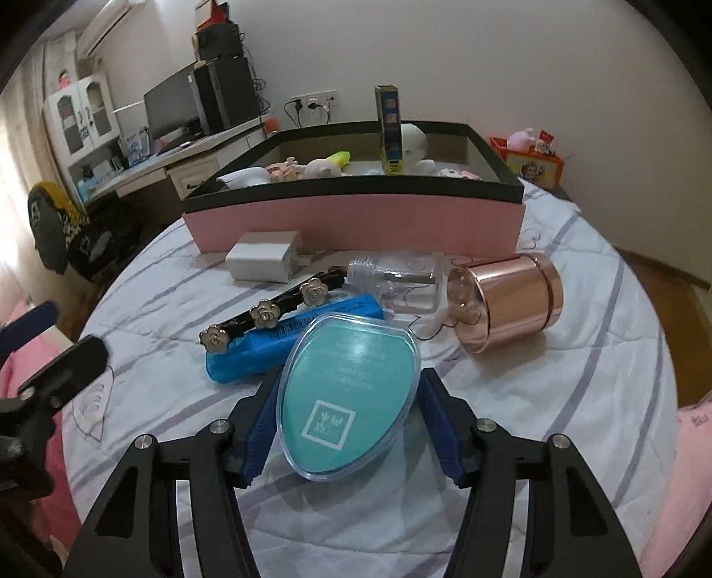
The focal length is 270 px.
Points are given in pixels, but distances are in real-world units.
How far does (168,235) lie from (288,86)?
4.128ft

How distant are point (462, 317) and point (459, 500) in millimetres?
88

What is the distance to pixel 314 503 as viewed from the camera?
3.52 inches

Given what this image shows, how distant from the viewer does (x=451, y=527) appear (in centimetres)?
7.5

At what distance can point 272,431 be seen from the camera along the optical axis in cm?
9.1

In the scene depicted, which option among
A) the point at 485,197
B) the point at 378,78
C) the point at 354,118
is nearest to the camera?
the point at 485,197

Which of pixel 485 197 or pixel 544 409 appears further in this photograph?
pixel 485 197

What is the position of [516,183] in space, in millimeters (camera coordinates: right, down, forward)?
(113, -82, 148)

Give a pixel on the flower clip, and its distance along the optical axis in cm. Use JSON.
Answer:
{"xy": [267, 311], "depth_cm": 13.8}

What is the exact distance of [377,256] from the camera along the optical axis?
0.604 feet

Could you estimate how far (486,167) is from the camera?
0.713 feet

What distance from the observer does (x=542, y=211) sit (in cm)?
21.7

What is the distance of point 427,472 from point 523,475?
4.4cm

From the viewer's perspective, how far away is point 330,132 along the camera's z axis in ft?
1.098

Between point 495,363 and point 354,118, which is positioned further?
point 354,118

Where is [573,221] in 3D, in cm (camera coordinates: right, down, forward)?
(22.9, -8.6, 20.3)

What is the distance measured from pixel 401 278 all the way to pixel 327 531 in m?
0.137

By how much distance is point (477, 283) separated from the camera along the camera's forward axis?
11.1cm

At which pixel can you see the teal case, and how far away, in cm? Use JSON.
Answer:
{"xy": [349, 396], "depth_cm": 9.5}
